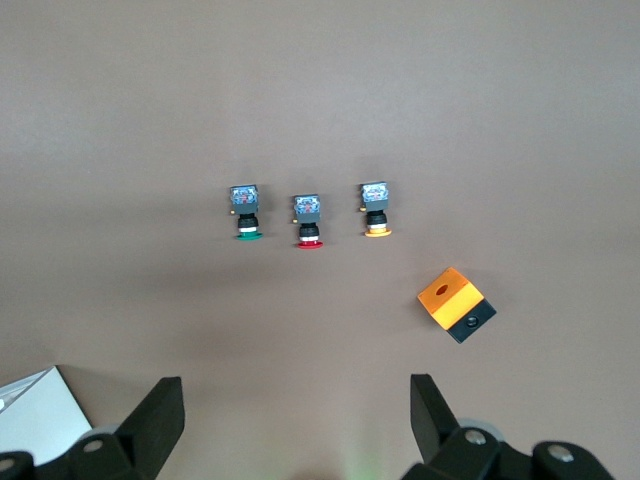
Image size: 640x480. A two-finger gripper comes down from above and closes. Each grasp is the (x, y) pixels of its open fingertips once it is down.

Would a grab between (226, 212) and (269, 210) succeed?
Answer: Yes

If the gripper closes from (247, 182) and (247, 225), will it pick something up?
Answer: No

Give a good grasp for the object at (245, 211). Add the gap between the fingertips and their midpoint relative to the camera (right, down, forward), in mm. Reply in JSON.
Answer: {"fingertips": [[229, 212], [266, 210]], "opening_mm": 53, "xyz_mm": [-107, -43, 559]}

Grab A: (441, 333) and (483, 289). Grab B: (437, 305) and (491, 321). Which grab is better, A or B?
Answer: A

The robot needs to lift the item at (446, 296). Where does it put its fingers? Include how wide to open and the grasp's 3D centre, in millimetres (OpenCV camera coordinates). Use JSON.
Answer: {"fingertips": [[434, 326], [480, 285]], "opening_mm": 90, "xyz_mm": [199, 96, 568]}

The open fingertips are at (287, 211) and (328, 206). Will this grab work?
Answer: Yes

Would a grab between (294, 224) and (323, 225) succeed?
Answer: Yes

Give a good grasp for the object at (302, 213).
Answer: [[290, 221], [326, 218]]

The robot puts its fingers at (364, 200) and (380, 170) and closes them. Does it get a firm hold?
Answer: No

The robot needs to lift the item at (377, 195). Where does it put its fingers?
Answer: [[356, 210], [391, 205]]

